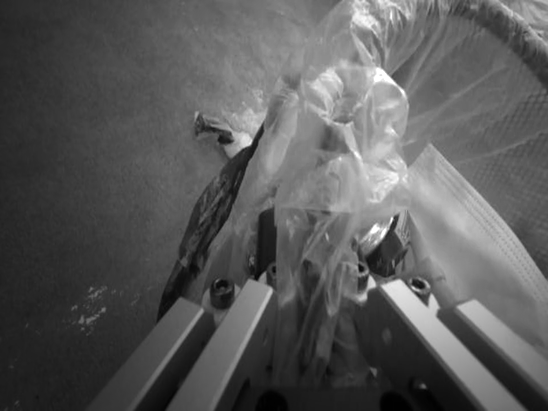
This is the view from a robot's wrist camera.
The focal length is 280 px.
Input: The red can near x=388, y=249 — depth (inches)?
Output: 5.2 inches.
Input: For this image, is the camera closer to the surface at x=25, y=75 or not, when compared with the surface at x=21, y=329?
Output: No.
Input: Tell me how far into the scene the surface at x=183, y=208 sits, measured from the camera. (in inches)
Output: 18.0 inches.
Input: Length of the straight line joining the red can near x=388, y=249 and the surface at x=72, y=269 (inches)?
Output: 14.5 inches.
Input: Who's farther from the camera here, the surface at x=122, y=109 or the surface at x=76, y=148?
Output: The surface at x=122, y=109.
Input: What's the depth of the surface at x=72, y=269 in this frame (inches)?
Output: 13.4 inches.
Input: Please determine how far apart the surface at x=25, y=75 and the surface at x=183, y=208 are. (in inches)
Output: 11.6 inches.
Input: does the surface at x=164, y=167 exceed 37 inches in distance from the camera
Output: No.
